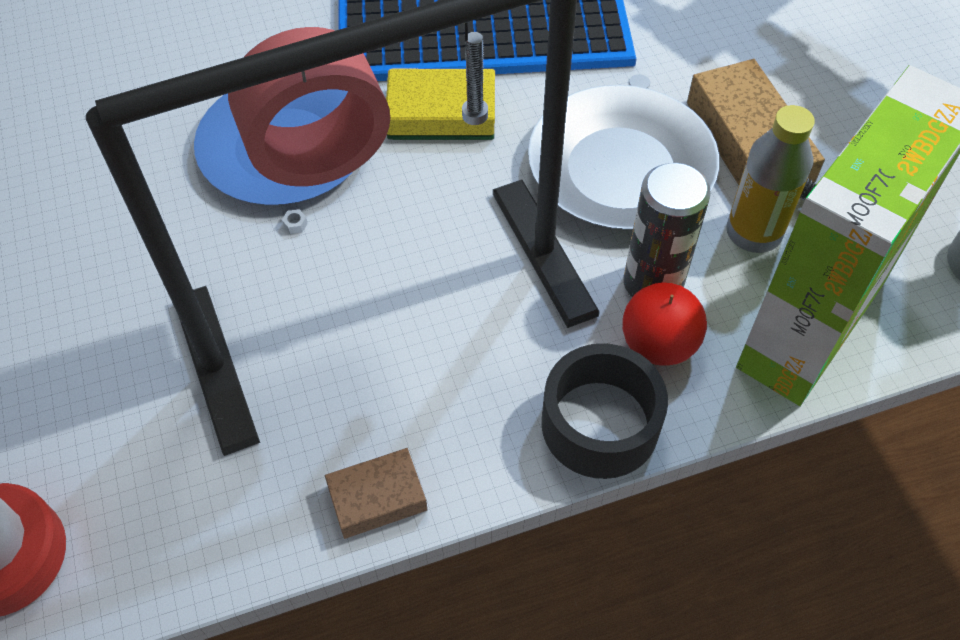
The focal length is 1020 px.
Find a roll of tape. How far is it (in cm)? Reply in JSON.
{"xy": [321, 139], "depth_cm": 72.8}
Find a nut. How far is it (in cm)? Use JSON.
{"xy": [296, 226], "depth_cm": 91.9}
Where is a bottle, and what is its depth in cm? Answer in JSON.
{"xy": [772, 182], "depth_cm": 83.4}
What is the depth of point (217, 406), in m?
0.819
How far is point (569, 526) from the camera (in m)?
1.616
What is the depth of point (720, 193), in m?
0.950
